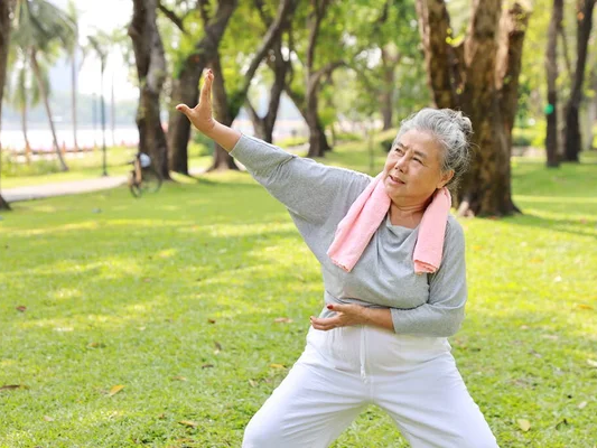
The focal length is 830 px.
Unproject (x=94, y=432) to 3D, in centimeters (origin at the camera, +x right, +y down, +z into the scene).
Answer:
(-106, 108, 431)

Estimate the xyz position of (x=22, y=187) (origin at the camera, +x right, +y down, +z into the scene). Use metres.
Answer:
(-7.76, -1.03, 23.34)

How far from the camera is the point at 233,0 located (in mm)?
23005

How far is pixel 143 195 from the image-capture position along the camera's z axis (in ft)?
62.0

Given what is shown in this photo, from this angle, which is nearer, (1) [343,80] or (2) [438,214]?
(2) [438,214]

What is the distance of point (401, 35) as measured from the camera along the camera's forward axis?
102 ft

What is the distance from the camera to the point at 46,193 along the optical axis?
816 inches

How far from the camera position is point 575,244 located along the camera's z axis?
10255 mm

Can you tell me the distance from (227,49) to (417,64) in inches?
301

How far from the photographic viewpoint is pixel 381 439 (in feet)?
14.5

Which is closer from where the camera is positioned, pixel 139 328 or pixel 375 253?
pixel 375 253

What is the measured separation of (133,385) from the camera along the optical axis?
506cm

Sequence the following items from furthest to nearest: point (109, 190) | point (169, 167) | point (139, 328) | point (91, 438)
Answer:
1. point (169, 167)
2. point (109, 190)
3. point (139, 328)
4. point (91, 438)

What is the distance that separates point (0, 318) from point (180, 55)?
15.8m

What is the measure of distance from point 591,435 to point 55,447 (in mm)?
2829

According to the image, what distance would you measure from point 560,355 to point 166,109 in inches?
761

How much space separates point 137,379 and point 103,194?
1502 centimetres

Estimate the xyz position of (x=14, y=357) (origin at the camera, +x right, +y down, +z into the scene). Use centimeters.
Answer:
(-194, 91, 565)

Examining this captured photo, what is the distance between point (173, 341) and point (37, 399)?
141 centimetres

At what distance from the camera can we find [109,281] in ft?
27.0

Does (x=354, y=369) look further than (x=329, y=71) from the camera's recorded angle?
No

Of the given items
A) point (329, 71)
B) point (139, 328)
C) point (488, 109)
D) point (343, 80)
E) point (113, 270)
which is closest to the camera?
point (139, 328)

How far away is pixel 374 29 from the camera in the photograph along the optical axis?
31893 millimetres
